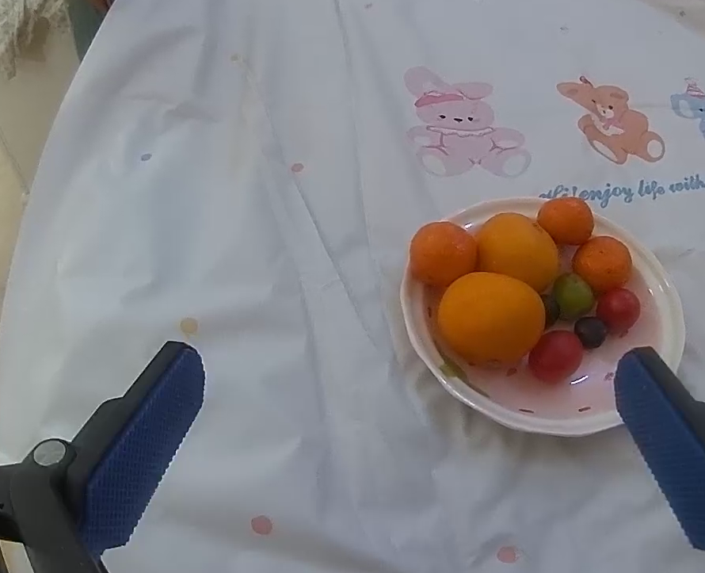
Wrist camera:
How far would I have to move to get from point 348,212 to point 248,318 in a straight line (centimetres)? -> Around 12.1 centimetres.
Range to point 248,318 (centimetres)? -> I'd estimate 29.4 centimetres.
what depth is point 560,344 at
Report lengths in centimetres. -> Depth: 28.3 centimetres.
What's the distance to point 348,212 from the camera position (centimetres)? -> Somewhere near 36.6 centimetres.
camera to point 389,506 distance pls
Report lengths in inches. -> That's 9.5 inches.
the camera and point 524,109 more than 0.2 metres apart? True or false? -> true
